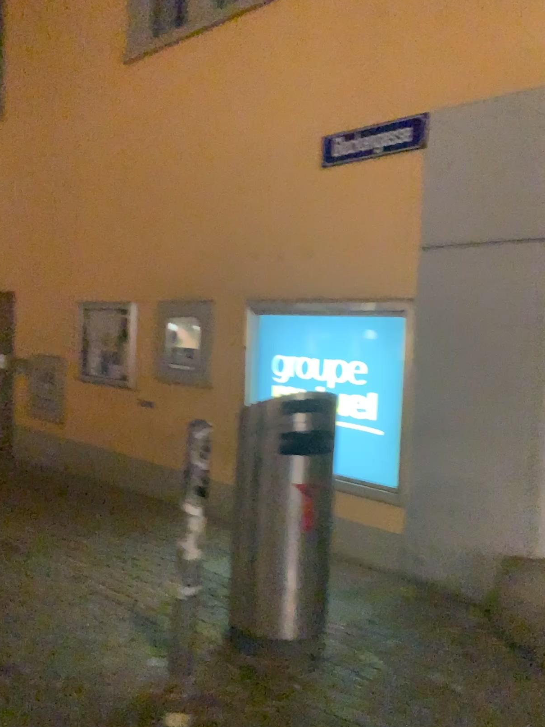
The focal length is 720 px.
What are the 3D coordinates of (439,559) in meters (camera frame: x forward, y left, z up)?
(4.34, -1.01, -1.17)

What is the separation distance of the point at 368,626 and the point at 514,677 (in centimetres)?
77

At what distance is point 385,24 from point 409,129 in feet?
2.39

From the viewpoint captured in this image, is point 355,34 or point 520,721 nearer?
point 520,721

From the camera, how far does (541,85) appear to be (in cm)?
391

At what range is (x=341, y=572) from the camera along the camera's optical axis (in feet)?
15.1

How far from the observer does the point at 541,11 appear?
3.91 meters

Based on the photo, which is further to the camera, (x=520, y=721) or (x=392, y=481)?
(x=392, y=481)

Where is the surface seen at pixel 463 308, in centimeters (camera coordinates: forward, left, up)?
(423, -112, 32)

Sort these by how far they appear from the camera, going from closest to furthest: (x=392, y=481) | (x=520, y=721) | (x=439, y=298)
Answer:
(x=520, y=721), (x=439, y=298), (x=392, y=481)

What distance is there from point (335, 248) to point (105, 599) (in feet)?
8.79

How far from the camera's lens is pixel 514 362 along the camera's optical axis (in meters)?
4.01

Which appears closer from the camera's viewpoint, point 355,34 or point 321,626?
point 321,626

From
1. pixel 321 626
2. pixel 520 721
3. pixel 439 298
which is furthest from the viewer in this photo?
pixel 439 298

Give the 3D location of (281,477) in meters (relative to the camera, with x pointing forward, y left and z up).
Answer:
(3.38, -0.04, -0.54)

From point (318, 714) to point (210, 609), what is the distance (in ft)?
3.35

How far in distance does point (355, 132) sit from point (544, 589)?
3.01 meters

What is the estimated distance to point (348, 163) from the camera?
15.9 ft

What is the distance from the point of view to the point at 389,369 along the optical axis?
15.6 feet

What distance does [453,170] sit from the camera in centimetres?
428

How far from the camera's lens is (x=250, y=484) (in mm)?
3498

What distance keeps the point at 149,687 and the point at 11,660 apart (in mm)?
713

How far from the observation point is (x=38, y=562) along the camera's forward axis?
471 centimetres
